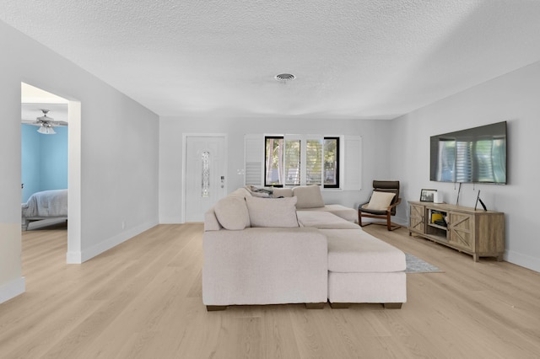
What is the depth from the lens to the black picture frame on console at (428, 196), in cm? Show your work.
Opposite edges: (420, 191), (437, 191)
True size parallel to the image plane: about 29.7 cm
Apparent size = 437 - 420 = 17 px
Focal length: about 290 px
Distance from the camera = focal length * true size / apparent size = 290 * 29.7 / 17 = 506.6 cm
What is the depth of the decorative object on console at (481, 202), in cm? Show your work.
Opposite edges: (478, 190), (486, 211)
True size parallel to the image plane: about 30.9 cm
Apparent size = sqrt((486 - 478)^2 + (211 - 190)^2) = 22 px
Distance from the camera = focal length * true size / apparent size = 290 * 30.9 / 22 = 407.3 cm
